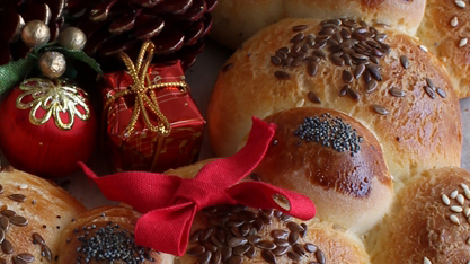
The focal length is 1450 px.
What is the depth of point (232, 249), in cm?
43.9
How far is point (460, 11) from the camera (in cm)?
50.9
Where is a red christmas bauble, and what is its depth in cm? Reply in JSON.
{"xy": [46, 126], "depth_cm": 48.1}
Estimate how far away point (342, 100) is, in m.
0.472
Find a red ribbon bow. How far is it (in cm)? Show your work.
Pixel: (197, 193)
Endpoints: (108, 198), (299, 193)
Apparent size = sqrt((299 - 108)^2 + (198 - 193)^2) = 191 px
Real size: about 5.8 cm
Distance from the camera = focal length * real size / apparent size = 1450 * 5.8 / 191 = 44.0 cm
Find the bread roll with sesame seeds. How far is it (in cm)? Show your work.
Pixel: (345, 88)
Endpoints: (222, 68), (458, 107)
Apparent size = sqrt((458 - 222)^2 + (107 - 68)^2) = 239 px
Real size: about 7.9 cm
Distance from the camera = focal length * real size / apparent size = 1450 * 7.9 / 239 = 47.9 cm
